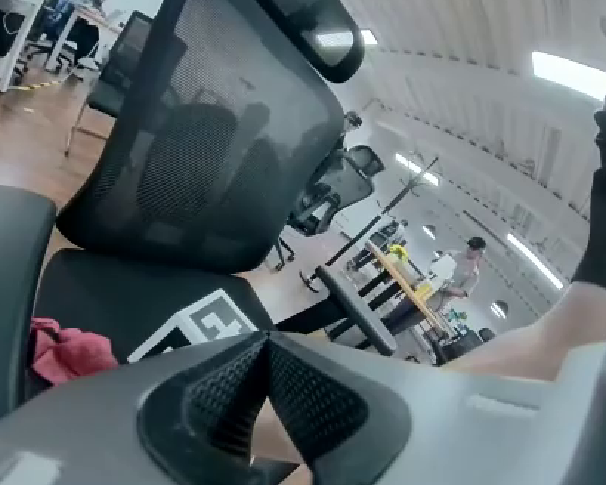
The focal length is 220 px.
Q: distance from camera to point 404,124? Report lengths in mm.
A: The image puts point 404,124 at a depth of 3561 mm.
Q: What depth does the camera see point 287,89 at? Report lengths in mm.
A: The estimated depth of point 287,89 from the camera is 368 mm.
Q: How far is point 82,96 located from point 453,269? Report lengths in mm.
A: Measured point to point, point 82,96 and point 453,269 are 3345 mm apart.
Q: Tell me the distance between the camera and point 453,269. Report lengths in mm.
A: The distance from the camera to point 453,269 is 1397 mm.
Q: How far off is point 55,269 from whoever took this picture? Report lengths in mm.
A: The depth of point 55,269 is 210 mm.
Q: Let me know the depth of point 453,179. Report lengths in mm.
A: Judging by eye, point 453,179 is 3852 mm from the camera.
